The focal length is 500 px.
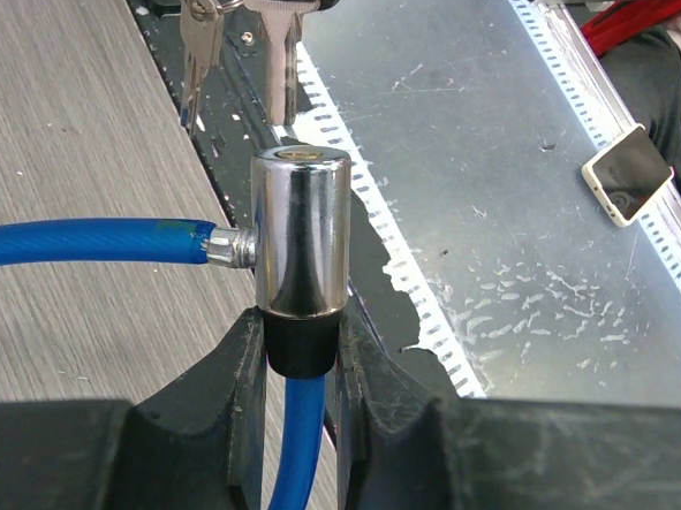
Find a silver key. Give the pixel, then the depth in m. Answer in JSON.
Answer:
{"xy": [280, 56], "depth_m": 0.112}

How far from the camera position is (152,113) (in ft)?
1.07

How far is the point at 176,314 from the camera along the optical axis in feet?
0.95

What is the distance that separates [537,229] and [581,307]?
8.3 centimetres

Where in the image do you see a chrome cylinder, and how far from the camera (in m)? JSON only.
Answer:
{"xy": [300, 228], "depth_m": 0.115}

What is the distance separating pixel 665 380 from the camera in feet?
1.65

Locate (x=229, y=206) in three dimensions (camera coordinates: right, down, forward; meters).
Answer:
(-0.075, -0.032, 0.331)

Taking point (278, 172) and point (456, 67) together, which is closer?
point (278, 172)

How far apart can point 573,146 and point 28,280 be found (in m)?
0.55

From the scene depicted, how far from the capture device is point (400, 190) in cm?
41.2

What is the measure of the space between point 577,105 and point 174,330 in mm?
544

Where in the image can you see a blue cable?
(14,245)

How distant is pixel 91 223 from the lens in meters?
0.13

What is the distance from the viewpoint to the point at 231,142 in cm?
35.0

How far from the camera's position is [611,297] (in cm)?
50.5

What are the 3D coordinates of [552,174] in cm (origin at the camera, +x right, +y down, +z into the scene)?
(21.8, -8.3, 53.0)

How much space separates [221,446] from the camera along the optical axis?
0.07 metres

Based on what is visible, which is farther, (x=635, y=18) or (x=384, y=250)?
(x=635, y=18)

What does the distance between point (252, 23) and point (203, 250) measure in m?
0.33

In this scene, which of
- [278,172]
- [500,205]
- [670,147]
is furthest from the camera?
[670,147]
